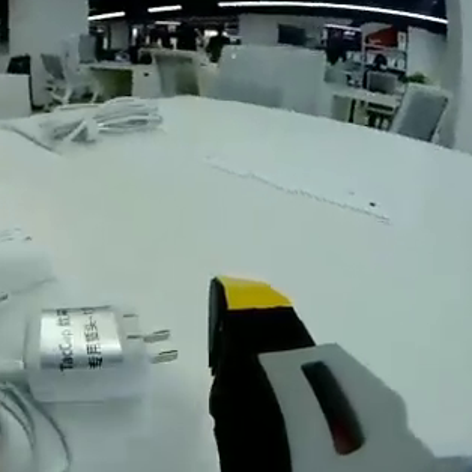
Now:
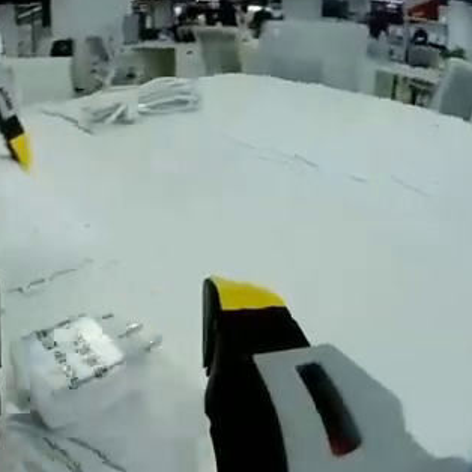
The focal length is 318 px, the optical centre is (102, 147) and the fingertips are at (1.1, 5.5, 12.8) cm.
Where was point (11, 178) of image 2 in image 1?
out of view
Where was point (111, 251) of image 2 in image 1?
[75, 269]
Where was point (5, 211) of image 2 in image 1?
out of view
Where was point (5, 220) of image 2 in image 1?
out of view
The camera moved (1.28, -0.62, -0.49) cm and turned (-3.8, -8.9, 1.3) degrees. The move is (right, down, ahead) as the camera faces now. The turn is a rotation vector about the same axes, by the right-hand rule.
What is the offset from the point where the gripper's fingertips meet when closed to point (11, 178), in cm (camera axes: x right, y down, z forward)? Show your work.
Same point in image 1: out of view, so can't triangulate
Depth ≈ 28.2 cm
Right of the camera ≈ -8.3 cm
Down from the camera ≈ 2.8 cm
Offset = (right, down, depth) − fingertips = (-8.3, 2.8, 28.2) − (1.1, 5.5, 12.8) = (-9.4, -2.7, 15.4) cm
Would closing now pinch that exact spot? no
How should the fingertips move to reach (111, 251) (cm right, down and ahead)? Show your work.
Same point in image 1: (75, 269)
Lens distortion: too large to triangulate
Depth ≈ 22.0 cm
Right of the camera ≈ 0.7 cm
Down from the camera ≈ 7.5 cm
Offset = (right, down, depth) − fingertips = (0.7, 7.5, 22.0) − (1.1, 5.5, 12.8) = (-0.4, 2.0, 9.2) cm
Would closing now pinch that exact spot? no
